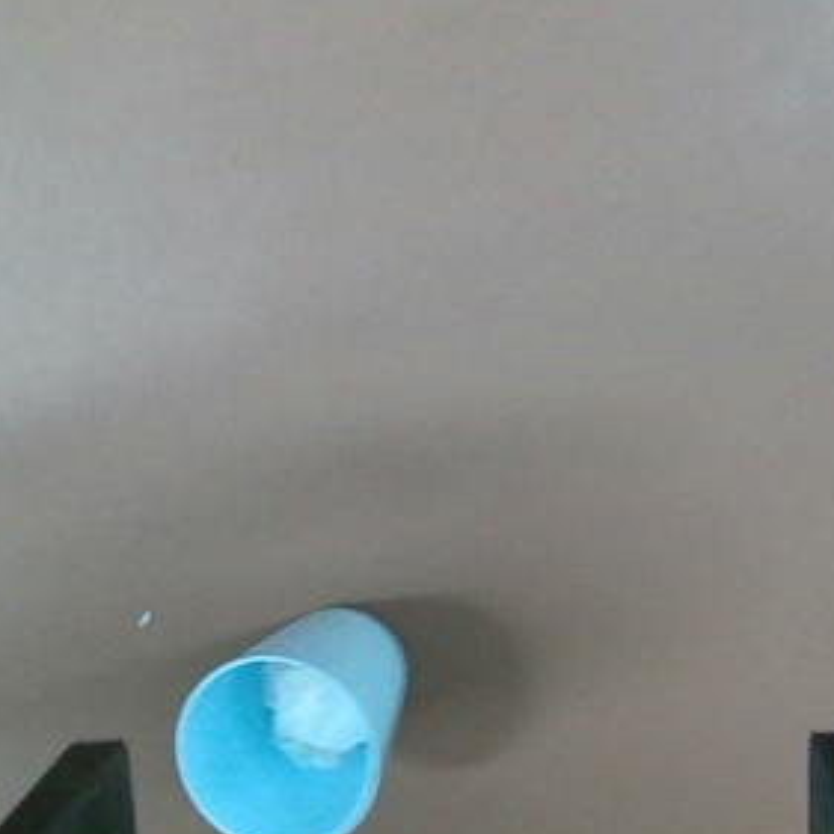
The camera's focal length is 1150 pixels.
- the depth at the pale blue cup @ (280, 802) (centimeters)? Leave out the unit.
= 43.1
- Not the length, the width: how wide is the pale blue cup @ (280, 802) (centimeters)? Leave out the unit.
= 9.0
